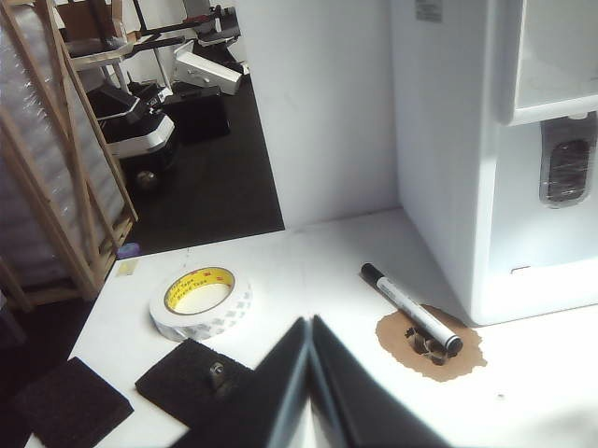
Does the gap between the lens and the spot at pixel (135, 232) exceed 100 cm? Yes
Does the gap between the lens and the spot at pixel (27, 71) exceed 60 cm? Yes
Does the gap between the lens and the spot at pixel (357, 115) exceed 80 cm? No
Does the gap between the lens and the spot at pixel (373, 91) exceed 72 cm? No
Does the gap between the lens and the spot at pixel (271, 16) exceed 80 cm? No
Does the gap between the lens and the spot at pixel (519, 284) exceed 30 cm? Yes
